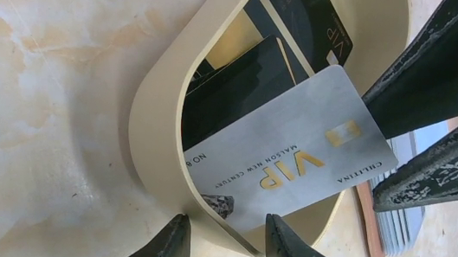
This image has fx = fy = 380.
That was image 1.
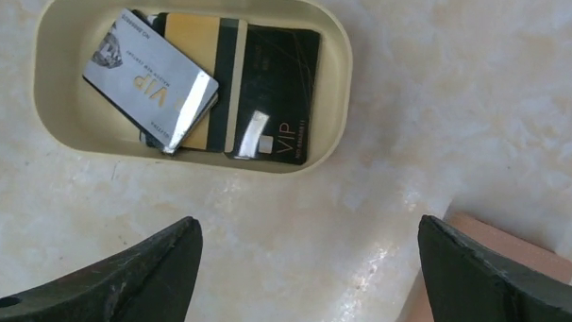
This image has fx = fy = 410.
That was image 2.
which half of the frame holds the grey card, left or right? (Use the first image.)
right
